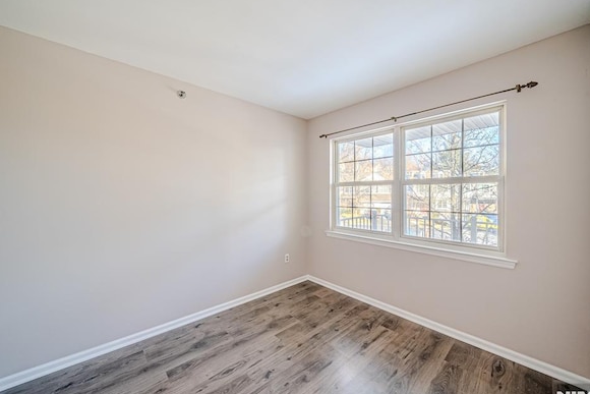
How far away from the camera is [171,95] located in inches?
91.8

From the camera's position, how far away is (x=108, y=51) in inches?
75.0

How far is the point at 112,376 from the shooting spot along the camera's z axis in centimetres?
177

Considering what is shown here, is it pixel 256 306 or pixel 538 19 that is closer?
pixel 538 19

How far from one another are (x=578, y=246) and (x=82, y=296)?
3.78 m

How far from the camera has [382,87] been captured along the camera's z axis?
258 cm

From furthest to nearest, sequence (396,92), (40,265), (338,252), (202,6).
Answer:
(338,252) > (396,92) > (40,265) > (202,6)

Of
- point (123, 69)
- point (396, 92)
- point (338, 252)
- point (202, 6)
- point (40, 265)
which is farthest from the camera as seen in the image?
point (338, 252)

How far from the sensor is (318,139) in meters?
3.56

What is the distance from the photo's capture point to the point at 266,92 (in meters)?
2.70

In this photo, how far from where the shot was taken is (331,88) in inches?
103

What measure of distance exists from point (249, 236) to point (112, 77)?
82.9 inches

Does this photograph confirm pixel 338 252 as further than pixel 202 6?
Yes

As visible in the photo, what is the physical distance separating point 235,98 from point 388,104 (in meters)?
1.83

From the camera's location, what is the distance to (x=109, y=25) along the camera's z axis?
5.31 feet

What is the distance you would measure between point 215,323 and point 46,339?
4.22 feet

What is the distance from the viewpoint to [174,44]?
1.83 metres

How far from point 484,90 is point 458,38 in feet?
1.87

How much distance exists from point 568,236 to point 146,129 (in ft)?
11.6

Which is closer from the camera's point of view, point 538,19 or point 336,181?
point 538,19

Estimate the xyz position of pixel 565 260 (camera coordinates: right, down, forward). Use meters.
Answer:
(1.95, 0.45, 1.71)

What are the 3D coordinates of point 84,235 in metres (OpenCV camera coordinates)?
(-1.74, 0.32, 1.91)

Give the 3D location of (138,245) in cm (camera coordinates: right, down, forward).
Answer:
(-146, 46, 218)
